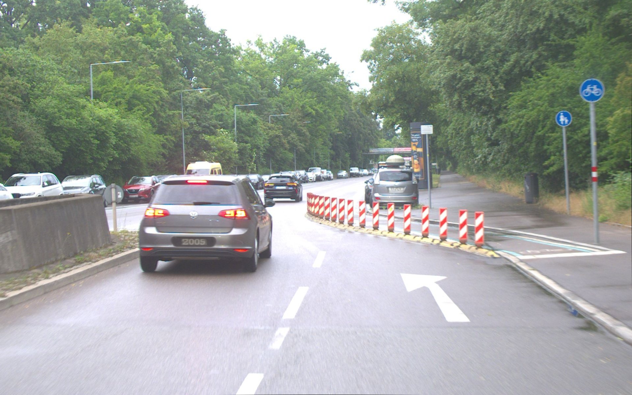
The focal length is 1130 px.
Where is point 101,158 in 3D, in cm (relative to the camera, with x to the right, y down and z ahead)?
(-1174, -191, 6241)

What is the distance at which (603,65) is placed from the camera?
31103mm

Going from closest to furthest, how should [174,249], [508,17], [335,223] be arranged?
[174,249]
[335,223]
[508,17]

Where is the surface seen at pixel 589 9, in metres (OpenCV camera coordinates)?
(7.92, -5.24, 32.37)

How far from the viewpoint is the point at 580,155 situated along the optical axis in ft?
102

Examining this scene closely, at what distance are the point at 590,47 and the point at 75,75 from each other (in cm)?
4579

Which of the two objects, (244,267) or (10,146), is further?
(10,146)

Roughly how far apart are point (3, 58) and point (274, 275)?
41985 mm

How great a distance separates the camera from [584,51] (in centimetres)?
3463

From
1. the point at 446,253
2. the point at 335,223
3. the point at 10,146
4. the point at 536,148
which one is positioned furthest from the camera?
the point at 10,146

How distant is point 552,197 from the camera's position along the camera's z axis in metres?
37.9

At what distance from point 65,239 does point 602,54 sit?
62.6 feet

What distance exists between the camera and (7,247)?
1446cm

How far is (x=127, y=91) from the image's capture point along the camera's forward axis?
7777 centimetres

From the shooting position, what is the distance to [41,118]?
5880 centimetres

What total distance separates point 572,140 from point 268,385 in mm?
23695

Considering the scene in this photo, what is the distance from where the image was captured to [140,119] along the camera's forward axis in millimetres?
68976

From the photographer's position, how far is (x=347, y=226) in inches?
1139

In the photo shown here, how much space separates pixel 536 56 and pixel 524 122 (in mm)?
3431

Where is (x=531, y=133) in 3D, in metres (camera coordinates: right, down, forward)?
(6.38, -1.74, 33.01)

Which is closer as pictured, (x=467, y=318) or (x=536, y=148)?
(x=467, y=318)

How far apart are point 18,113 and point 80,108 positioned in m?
4.43
